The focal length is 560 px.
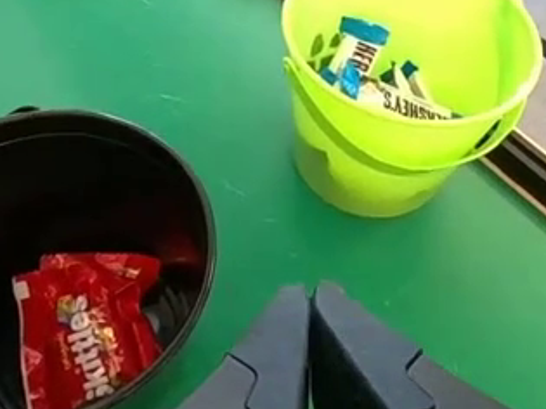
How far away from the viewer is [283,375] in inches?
2.62

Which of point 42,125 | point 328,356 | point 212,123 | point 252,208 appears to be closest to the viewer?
point 328,356

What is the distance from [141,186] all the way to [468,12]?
0.24 m

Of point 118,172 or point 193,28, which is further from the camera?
point 193,28

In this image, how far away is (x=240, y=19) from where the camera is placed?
48.5cm

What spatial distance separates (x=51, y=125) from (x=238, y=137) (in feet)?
0.56

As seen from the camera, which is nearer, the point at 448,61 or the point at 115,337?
the point at 115,337

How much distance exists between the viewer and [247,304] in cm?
34.2

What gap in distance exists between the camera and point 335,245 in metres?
0.37

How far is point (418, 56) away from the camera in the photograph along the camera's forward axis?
1.317 ft

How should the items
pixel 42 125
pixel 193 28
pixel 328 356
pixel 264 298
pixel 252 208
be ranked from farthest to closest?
pixel 193 28
pixel 252 208
pixel 264 298
pixel 42 125
pixel 328 356

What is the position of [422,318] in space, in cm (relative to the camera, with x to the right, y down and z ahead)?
(9.2, 7.0, 34.7)

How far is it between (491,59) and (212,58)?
21.3cm

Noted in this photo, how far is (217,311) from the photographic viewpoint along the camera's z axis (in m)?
0.34

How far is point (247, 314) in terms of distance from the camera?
0.34m

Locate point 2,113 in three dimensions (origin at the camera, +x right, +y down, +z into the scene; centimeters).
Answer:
(-19.9, -6.7, 40.8)

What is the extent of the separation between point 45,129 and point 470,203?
0.28 meters

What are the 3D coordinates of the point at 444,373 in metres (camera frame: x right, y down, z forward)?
(0.021, 0.021, 0.069)

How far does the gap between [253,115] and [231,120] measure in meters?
0.02

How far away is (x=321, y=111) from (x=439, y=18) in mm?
140

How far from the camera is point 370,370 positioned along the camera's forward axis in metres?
0.07

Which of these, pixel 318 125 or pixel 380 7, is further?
pixel 380 7

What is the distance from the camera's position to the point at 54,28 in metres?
0.46
